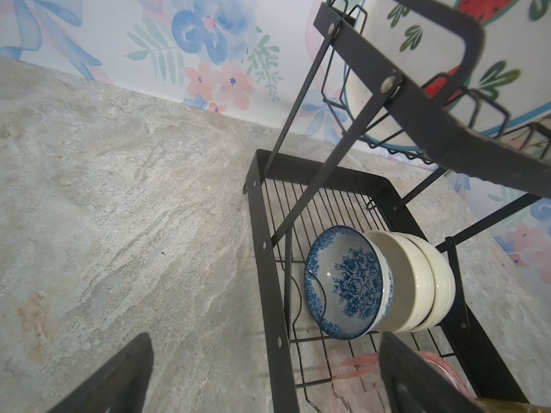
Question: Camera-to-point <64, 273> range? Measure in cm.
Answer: 22.3

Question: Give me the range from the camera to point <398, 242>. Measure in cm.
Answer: 26.5

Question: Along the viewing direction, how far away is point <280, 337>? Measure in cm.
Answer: 20.7

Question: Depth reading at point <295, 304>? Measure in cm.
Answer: 30.0

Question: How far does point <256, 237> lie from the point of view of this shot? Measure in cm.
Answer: 29.5

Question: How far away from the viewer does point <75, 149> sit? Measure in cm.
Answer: 31.3

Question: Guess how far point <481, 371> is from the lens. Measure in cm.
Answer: 29.8

